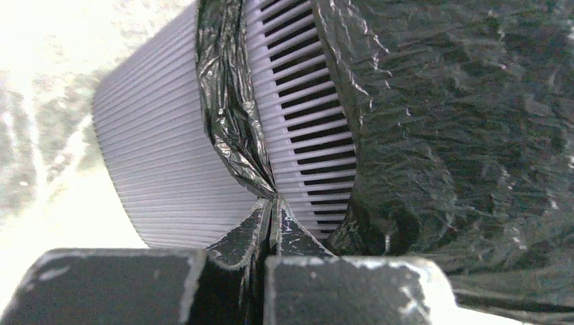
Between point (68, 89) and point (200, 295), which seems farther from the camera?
point (68, 89)

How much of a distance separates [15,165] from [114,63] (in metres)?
0.122

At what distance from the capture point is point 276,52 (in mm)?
136

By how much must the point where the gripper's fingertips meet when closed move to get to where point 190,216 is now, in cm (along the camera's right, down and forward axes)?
(-6.5, 2.1, 6.7)

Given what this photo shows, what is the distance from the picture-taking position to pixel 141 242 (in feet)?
0.888

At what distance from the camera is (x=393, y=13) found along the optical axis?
0.117 metres

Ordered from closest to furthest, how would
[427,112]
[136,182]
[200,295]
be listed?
[200,295]
[427,112]
[136,182]

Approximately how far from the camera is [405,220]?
0.123 metres

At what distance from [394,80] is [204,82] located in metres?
0.091

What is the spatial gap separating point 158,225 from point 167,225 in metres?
0.013

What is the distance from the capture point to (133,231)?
0.266m

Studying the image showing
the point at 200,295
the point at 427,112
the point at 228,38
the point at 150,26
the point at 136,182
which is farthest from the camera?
the point at 150,26

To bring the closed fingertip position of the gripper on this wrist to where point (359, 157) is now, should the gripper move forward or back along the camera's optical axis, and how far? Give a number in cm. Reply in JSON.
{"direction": "back", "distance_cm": 2.0}

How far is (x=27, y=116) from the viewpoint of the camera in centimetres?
21.4

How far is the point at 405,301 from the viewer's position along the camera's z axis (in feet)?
0.101

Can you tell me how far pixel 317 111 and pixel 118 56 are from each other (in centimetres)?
23.8

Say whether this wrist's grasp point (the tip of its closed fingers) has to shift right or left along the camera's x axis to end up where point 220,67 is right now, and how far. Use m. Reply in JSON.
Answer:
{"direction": "left", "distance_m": 0.027}

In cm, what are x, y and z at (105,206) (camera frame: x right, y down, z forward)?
(-15.6, 3.6, 25.0)

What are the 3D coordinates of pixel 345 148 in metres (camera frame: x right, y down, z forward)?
(0.027, -0.007, 0.134)

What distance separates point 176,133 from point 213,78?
5.6cm

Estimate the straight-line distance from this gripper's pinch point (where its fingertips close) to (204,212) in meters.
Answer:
0.077

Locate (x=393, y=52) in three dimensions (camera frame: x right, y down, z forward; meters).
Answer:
(0.044, -0.046, 0.119)

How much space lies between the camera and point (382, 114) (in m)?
0.123

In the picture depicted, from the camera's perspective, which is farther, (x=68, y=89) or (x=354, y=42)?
(x=68, y=89)

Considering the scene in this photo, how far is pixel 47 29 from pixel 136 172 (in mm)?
137

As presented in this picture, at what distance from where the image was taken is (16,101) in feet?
0.689

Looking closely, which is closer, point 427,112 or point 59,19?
point 427,112
